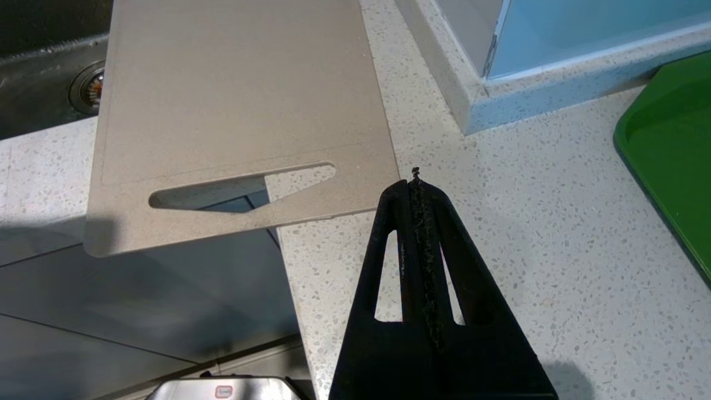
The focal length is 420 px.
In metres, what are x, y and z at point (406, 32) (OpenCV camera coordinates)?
(0.048, -0.157, 0.394)

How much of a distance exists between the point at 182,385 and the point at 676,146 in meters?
0.912

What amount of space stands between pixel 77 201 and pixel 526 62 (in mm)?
369

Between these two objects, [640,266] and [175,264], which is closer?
[640,266]

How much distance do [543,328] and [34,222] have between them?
0.393m

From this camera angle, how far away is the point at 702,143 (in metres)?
0.330

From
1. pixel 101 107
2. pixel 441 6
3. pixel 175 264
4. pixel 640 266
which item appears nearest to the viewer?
pixel 640 266

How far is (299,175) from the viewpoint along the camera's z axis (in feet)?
1.125

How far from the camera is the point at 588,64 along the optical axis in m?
0.319

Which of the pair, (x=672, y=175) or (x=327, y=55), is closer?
(x=672, y=175)

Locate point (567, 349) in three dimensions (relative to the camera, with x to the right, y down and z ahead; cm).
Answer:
(14.0, 9.8, 26.8)

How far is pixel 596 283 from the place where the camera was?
285mm

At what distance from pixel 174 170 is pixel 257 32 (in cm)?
15.7

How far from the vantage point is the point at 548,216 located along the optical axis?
0.310m

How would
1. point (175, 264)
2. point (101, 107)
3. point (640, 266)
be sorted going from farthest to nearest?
point (175, 264)
point (101, 107)
point (640, 266)

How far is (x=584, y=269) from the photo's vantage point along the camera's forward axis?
290 mm

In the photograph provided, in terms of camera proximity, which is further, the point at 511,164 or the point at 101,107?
the point at 101,107

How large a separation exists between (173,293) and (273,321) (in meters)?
0.304

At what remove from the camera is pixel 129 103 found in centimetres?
38.2

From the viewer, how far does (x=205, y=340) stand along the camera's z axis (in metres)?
0.799

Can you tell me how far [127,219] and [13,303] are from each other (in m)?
0.229

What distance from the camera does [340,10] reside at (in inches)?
16.20

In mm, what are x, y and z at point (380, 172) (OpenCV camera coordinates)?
(20, -21, 333)
